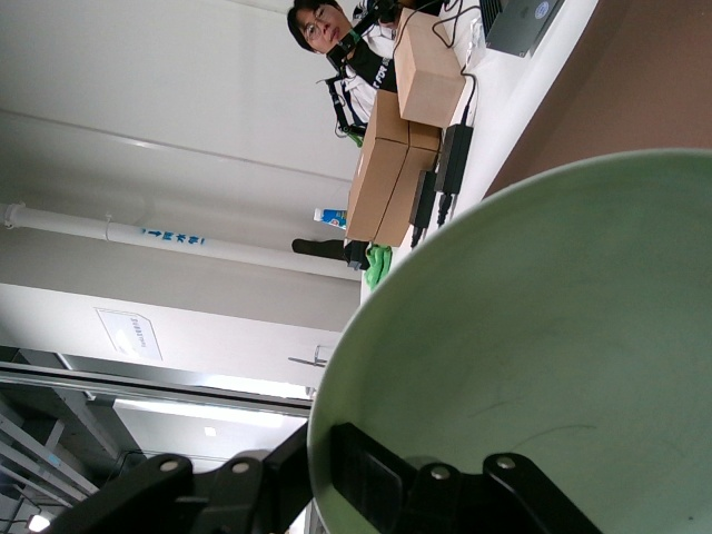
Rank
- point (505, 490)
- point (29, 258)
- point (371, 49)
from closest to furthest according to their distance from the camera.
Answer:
point (505, 490) < point (371, 49) < point (29, 258)

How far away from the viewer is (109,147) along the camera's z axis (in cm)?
272.3

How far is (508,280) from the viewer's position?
0.13 m

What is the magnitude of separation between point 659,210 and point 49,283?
11.345ft

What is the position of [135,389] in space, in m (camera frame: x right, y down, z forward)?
(-0.619, 0.326, 1.181)

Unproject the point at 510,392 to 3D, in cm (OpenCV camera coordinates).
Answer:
(5.3, 4.2, 15.1)

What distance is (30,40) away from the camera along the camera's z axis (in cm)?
231.8

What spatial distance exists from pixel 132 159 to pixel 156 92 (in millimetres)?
526

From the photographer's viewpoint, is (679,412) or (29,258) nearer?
(679,412)

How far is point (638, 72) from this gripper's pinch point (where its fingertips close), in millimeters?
342

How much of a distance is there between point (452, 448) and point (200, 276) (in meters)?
3.08

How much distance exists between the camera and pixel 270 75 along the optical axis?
2364 mm

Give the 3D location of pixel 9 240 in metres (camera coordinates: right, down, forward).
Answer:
(-2.412, -0.213, 2.944)

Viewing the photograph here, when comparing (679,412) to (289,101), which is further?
(289,101)

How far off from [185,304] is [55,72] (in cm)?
152.7

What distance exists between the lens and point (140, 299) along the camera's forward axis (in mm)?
2860

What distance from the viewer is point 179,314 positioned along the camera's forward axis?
288.1 centimetres

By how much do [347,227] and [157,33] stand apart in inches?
76.90

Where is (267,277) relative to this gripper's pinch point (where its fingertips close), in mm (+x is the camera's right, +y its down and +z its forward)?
(-647, -21, 2922)

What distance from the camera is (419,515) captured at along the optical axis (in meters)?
0.09

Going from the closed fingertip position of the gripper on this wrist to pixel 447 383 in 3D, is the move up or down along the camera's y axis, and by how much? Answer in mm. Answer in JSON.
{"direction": "up", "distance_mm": 24}

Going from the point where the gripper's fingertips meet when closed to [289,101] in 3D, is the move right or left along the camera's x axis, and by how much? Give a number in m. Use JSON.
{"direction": "left", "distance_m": 0.389}

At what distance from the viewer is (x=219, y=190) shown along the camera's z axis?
2.91m

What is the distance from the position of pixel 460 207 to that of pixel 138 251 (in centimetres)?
292.5

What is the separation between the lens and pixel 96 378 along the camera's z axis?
117.2 cm

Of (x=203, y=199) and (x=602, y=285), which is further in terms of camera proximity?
(x=203, y=199)

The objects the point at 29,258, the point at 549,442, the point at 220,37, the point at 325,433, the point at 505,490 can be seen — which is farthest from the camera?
the point at 29,258
